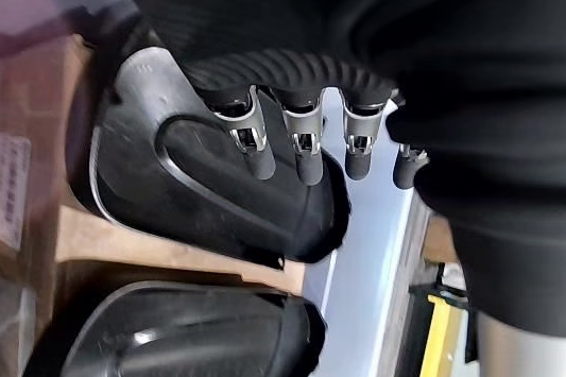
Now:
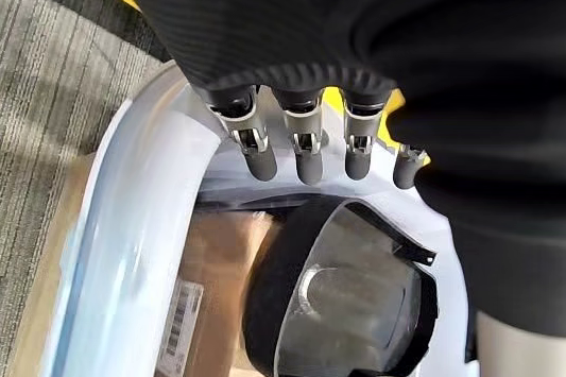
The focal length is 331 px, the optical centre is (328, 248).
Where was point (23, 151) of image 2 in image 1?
out of view
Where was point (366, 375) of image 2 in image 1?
[263, 252]
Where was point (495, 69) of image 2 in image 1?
on the gripper
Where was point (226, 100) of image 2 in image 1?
on the gripper
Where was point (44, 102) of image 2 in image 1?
out of view
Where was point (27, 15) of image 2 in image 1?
out of view
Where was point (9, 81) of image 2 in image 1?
out of view
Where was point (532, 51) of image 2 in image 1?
on the gripper
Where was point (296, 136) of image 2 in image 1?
on the gripper
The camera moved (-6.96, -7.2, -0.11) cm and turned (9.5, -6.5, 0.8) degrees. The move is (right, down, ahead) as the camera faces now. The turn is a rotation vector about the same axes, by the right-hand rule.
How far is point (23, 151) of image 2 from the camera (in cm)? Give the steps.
Same point in image 1: out of view, so can't triangulate
Depth by eye ≈ 59.6 cm
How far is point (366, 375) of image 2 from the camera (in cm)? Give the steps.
Same point in image 1: (263, 252)
Lens distortion: small
Without the rotation = (263, 252) rotated by (-9.5, 6.5, -0.8) degrees = (301, 308)
Shift in y = 308 − 375 = -67 px
Pixels from centre = 308 − 248 = 60 px
Depth = (focal length × move down − pixels from centre × move ahead) ÷ shift = (331 × (-7.2) − 60 × (-0.11)) ÷ (-67) = (-2383.2 − (-6.6)) ÷ (-67) = -2376.6 ÷ (-67) = 35.5 cm
